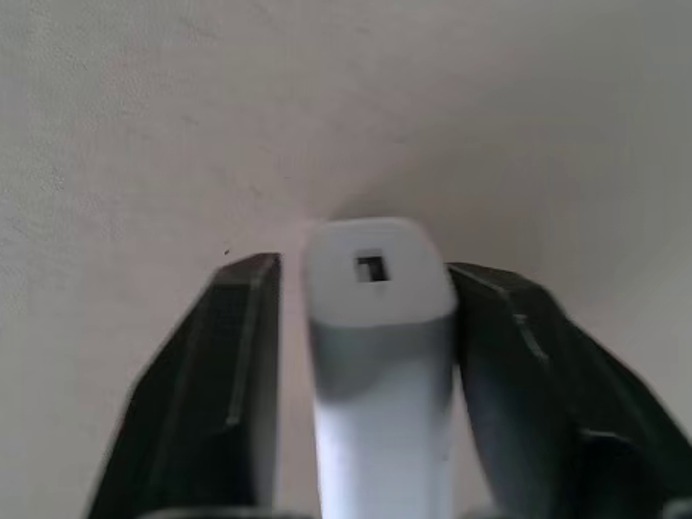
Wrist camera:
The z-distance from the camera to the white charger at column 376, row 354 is 9 centimeters.
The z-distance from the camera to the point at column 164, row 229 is 12 centimeters.
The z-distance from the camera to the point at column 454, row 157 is 12 centimeters.
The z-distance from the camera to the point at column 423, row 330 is 9 centimeters.
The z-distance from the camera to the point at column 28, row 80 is 10 centimeters.
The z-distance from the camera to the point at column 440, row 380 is 9 centimeters.
